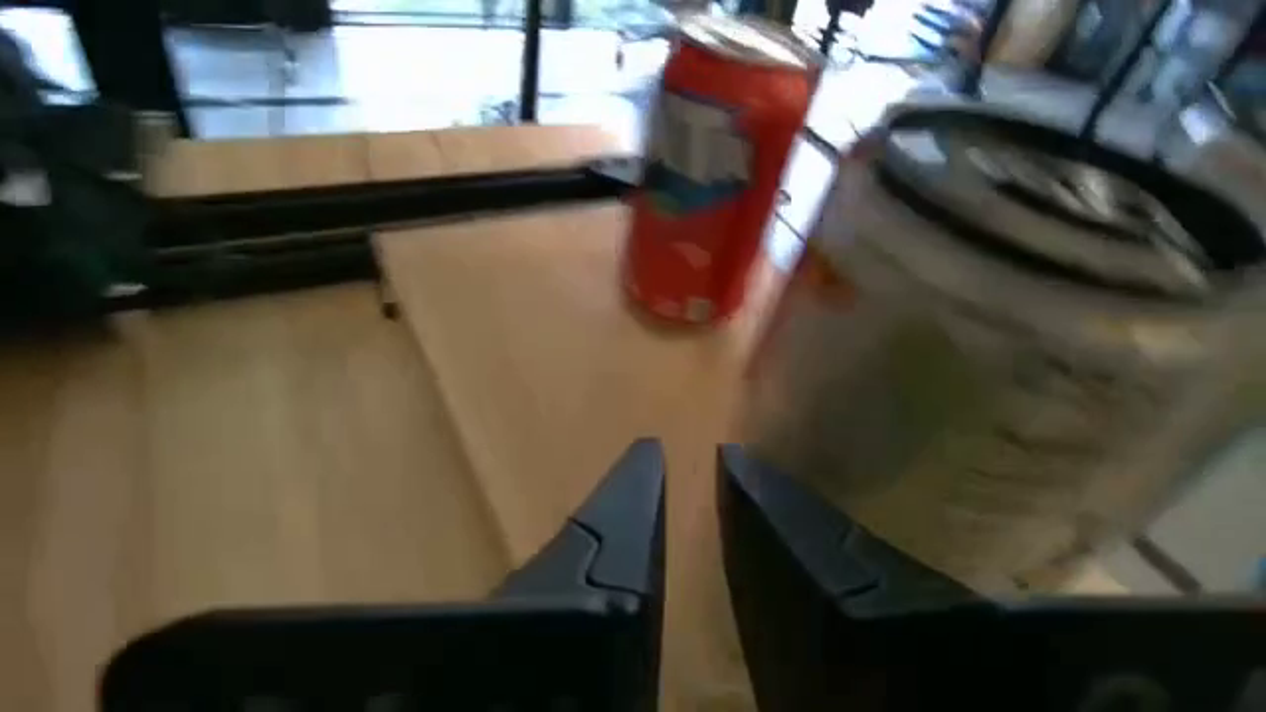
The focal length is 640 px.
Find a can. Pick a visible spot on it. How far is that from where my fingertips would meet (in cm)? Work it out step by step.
Where the fingertips would meet: at (708, 468), depth ≈ 10.9 cm
Can: at (740, 72), depth ≈ 22.6 cm
Forward = object depth − fingertip depth = 22.6 − 10.9 = 11.7 cm
Right of the fingertips ≈ 2.3 cm
Down from the fingertips ≈ -12.0 cm
Total distance = √(forward² + right² + down²) = √(11.7² + 2.3² + (-12.0)²) = 16.9 cm
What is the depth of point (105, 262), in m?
0.291
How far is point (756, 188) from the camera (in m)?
0.252
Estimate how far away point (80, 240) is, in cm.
29.2
